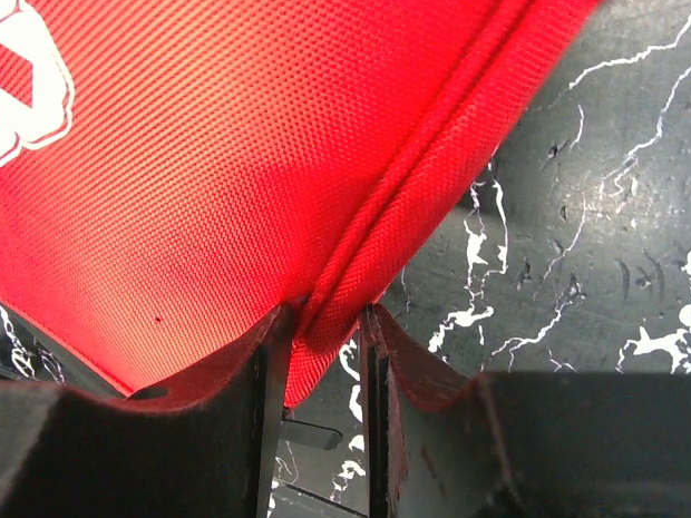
Input: Depth estimate for the point at (658,72), please.
Output: Its depth is about 14.8 centimetres.
Input: Depth estimate for the point at (597,436), please.
Output: Its depth is about 3.0 centimetres.
Input: Depth estimate for the point at (399,260), please.
Output: Its depth is about 13.8 centimetres.
Input: Depth estimate for the point at (393,297), please.
Output: Its depth is about 23.0 centimetres.
